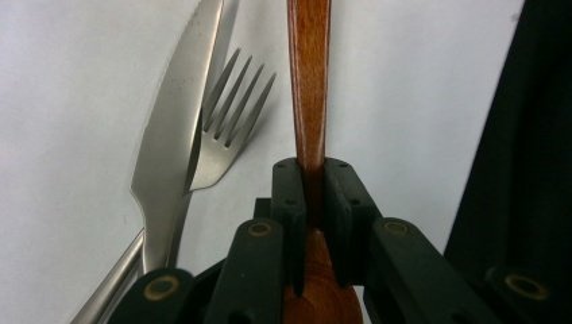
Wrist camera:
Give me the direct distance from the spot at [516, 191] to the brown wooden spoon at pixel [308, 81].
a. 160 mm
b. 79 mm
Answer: a
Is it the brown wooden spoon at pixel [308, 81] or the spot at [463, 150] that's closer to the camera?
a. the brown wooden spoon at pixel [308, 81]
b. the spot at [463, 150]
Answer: a
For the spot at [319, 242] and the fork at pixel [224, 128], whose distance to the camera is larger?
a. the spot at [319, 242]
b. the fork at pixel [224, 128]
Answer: b
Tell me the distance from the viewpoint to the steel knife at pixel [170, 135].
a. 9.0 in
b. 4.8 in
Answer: b
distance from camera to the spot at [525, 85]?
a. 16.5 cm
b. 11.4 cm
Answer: a
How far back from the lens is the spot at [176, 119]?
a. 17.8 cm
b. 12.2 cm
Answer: b
